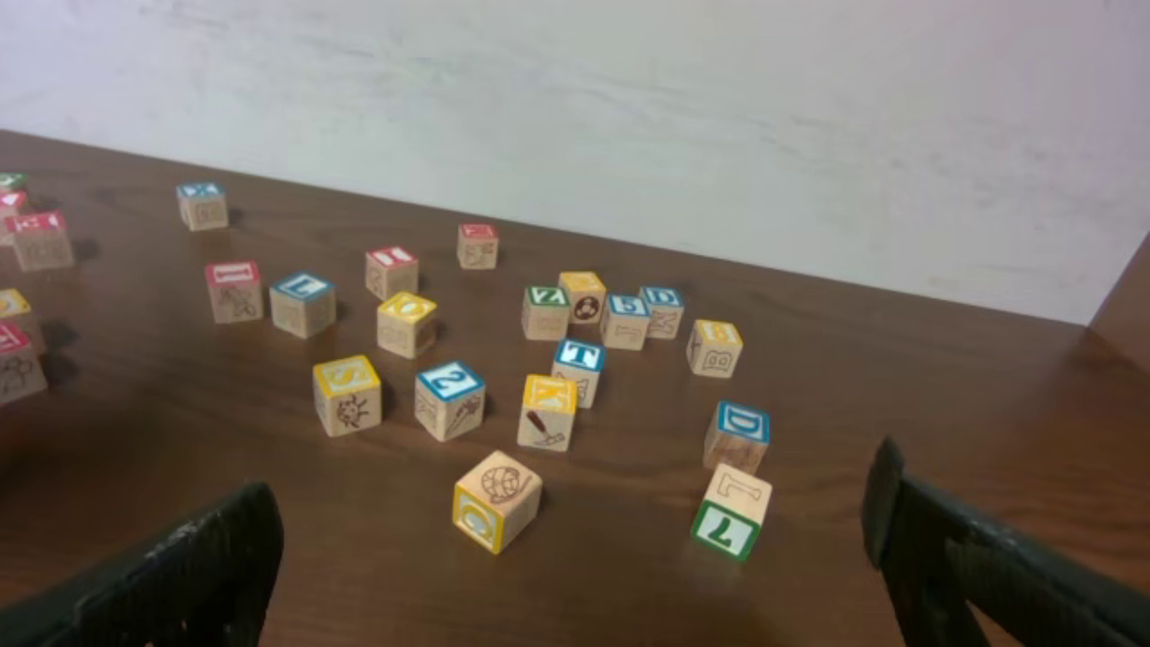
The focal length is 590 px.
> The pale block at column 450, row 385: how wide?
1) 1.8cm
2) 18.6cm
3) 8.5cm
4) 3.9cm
4
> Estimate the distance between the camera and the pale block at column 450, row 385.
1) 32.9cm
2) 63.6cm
1
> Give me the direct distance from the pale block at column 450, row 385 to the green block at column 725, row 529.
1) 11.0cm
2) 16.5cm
2
